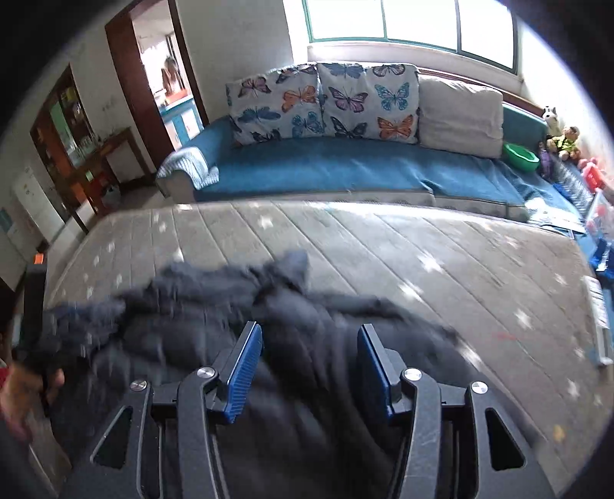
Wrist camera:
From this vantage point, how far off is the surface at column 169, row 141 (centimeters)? 176.2 centimeters
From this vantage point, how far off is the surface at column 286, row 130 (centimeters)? 124.5 centimeters
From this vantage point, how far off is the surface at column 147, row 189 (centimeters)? 187.2 centimeters
